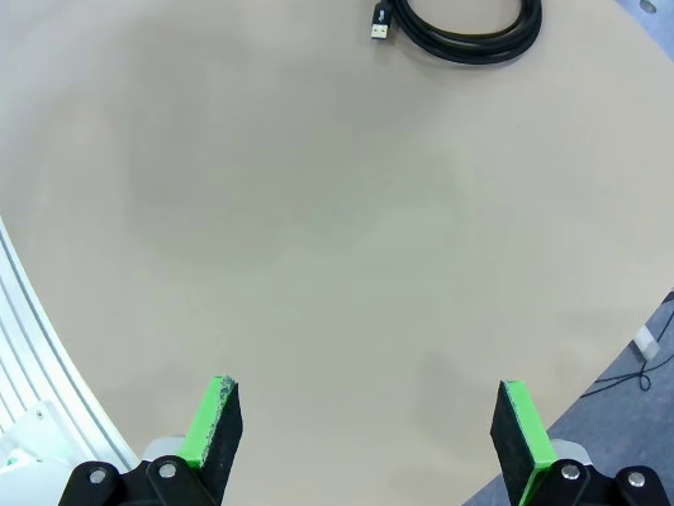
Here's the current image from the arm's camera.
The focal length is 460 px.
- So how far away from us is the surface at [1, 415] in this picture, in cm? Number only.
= 45.6
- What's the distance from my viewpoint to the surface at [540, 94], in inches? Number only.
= 13.3
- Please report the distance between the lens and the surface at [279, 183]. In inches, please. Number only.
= 13.1
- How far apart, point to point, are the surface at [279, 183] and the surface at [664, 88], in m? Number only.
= 0.371
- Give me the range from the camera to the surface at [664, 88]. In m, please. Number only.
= 0.338
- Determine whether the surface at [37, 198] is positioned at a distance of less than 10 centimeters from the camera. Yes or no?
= no
